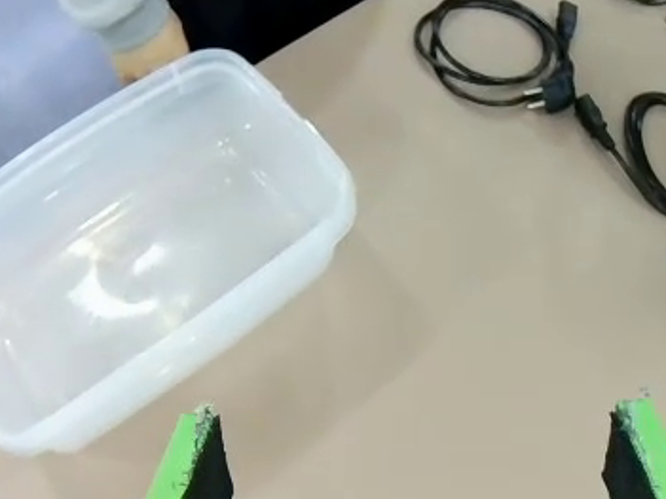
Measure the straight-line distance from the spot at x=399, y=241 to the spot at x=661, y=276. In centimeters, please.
24.8

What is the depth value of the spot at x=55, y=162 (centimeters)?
54.0

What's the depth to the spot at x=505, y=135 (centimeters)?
66.0

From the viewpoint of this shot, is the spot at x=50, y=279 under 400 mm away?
No

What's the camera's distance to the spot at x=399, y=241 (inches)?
24.0

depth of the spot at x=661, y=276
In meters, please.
0.588

